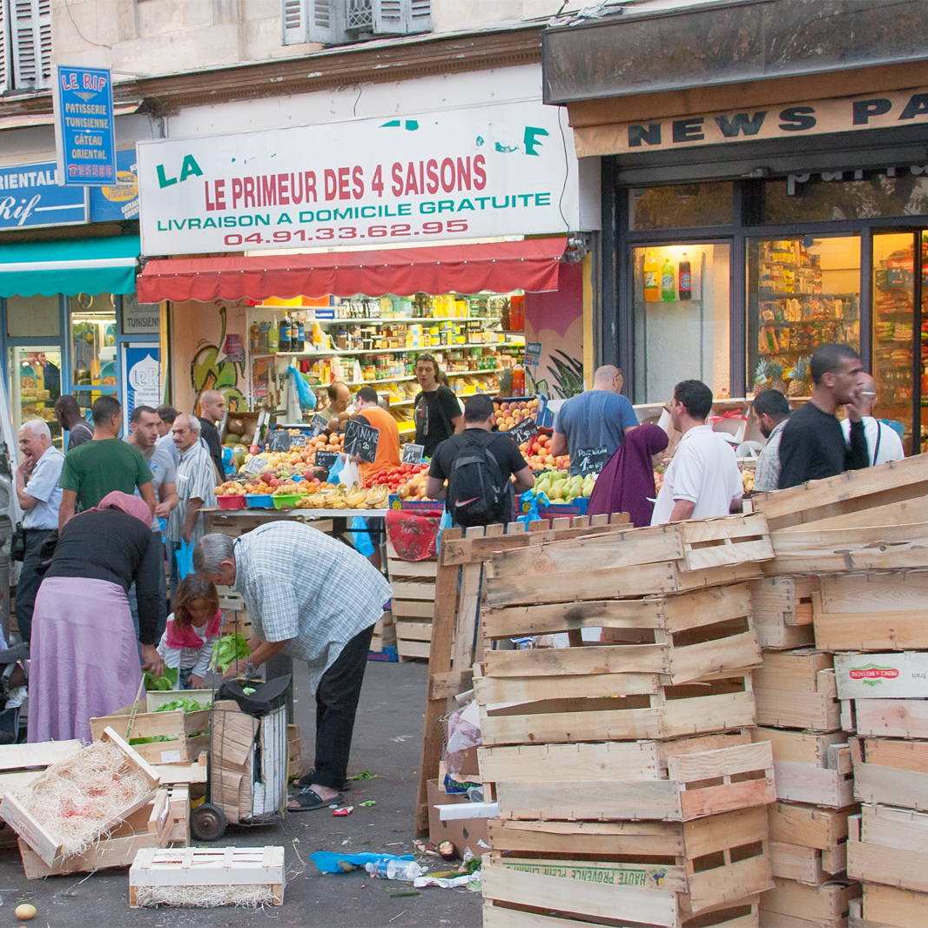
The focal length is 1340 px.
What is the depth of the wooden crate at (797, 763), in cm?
470.3
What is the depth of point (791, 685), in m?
4.750
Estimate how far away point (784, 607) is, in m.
4.777
